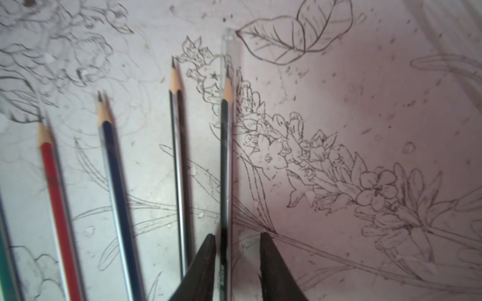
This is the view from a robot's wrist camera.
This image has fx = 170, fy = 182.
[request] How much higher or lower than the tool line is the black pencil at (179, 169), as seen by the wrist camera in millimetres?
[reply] up: 33 millimeters
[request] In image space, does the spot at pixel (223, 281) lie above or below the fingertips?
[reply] below
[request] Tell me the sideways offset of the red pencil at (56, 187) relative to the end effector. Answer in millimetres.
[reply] left: 113 millimeters
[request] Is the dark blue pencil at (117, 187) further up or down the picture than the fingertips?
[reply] up
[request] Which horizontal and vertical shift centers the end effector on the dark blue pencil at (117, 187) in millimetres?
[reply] left: 72 millimeters, up: 22 millimeters
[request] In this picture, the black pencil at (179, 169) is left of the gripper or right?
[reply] left
